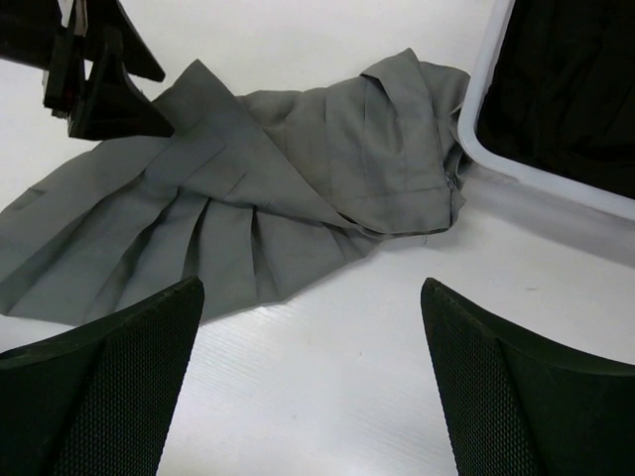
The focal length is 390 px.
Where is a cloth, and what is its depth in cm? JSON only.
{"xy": [272, 188], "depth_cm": 38.0}
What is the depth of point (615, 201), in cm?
31.9
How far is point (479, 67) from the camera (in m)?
0.349
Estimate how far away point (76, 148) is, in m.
0.459
